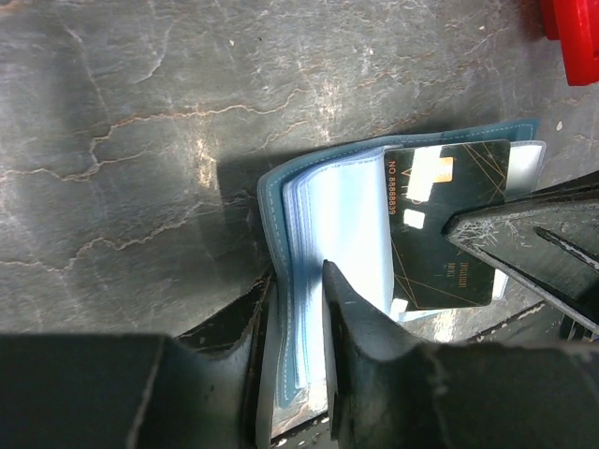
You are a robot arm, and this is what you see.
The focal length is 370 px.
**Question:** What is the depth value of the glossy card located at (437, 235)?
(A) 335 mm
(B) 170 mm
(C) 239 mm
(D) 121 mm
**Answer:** B

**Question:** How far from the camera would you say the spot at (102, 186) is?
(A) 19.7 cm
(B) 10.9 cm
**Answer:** B

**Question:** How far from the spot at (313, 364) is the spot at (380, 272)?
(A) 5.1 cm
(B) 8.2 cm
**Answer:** A

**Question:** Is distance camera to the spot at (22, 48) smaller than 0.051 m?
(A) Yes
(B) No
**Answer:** B

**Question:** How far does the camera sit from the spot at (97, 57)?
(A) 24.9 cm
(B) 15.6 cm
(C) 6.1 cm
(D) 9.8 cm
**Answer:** D

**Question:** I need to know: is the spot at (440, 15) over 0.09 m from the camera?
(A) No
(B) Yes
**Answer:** B

